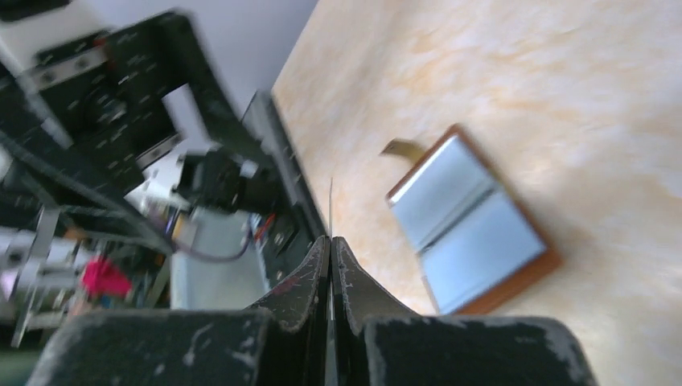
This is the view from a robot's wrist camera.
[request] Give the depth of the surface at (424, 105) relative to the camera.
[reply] The surface at (424, 105) sits about 365 millimetres away.
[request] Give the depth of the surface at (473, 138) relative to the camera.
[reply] The surface at (473, 138) sits about 309 millimetres away.
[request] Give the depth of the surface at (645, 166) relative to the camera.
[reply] The surface at (645, 166) sits about 209 millimetres away.
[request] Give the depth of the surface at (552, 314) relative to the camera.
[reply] The surface at (552, 314) sits about 231 millimetres away.
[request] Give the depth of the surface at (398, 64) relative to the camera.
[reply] The surface at (398, 64) sits about 412 millimetres away.
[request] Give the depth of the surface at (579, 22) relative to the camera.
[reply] The surface at (579, 22) sits about 258 millimetres away.
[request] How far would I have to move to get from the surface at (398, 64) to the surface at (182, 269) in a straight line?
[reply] Estimated: 786 millimetres.
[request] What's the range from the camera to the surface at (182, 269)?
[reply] Approximately 917 millimetres.
